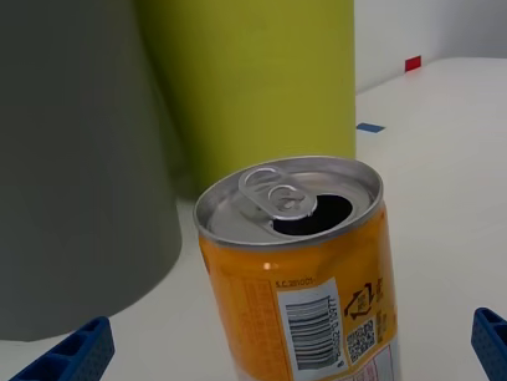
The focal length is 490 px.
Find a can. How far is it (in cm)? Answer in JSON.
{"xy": [303, 278], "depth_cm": 11.5}
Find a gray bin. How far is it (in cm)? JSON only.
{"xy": [87, 203], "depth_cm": 28.6}
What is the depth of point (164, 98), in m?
0.410
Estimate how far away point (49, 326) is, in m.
0.304
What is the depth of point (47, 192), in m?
0.271
